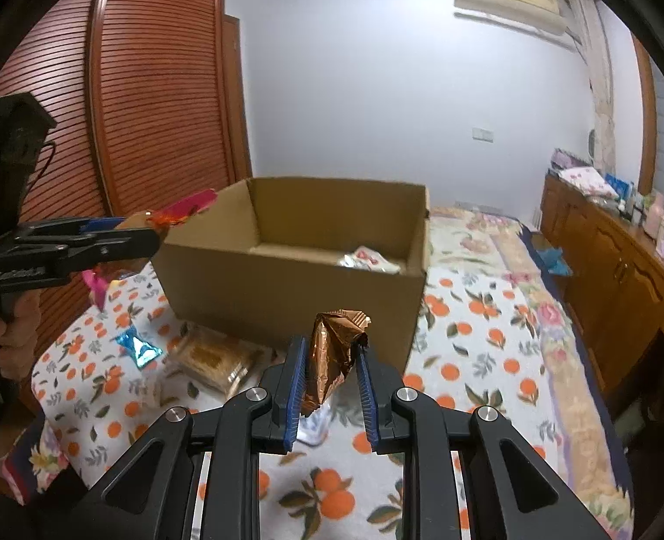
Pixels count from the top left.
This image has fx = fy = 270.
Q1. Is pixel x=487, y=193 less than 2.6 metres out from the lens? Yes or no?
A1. Yes

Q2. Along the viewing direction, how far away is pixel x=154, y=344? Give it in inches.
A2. 11.1 inches

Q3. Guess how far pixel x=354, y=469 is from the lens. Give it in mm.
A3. 168 millimetres

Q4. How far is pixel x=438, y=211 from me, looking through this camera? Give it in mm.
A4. 1319 millimetres

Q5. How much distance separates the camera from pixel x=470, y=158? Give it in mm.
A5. 1724 millimetres

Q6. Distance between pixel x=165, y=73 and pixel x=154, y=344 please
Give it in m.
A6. 1.080 metres

